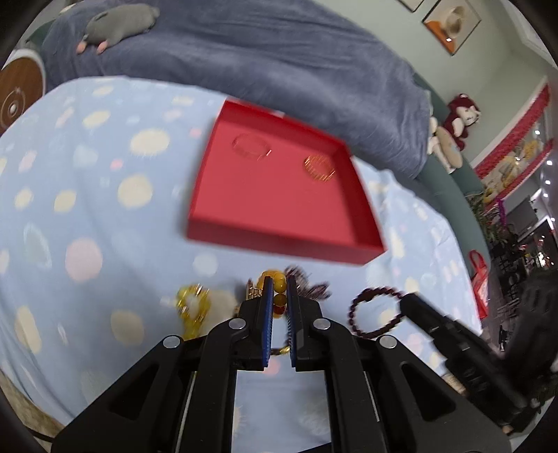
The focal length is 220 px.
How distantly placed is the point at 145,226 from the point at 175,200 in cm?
4.9

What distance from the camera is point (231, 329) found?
73mm

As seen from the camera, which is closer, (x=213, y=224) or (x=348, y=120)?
(x=213, y=224)

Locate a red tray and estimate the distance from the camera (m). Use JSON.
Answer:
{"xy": [279, 240], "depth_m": 0.214}

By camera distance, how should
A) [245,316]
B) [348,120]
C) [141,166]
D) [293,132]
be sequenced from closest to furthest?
[245,316] < [141,166] < [293,132] < [348,120]

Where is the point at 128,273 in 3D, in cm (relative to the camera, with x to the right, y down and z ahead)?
(-14.2, 4.4, 16.3)

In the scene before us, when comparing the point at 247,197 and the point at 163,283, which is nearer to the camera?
the point at 163,283

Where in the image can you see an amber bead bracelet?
(275, 278)

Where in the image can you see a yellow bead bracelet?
[193, 303]

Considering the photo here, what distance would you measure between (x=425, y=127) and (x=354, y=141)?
0.73 meters

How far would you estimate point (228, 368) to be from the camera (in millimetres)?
53

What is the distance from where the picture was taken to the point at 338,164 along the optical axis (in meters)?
0.39

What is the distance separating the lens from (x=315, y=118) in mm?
851

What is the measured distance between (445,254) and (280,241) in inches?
21.07

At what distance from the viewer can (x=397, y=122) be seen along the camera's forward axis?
1.08 m

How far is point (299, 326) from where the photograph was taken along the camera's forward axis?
7.9 centimetres

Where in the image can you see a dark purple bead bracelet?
(317,291)

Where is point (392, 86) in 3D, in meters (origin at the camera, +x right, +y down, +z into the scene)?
(0.769, -0.953, 1.082)

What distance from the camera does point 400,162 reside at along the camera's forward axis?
42.34 inches

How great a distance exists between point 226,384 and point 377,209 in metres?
0.42

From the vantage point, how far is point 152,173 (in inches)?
9.04
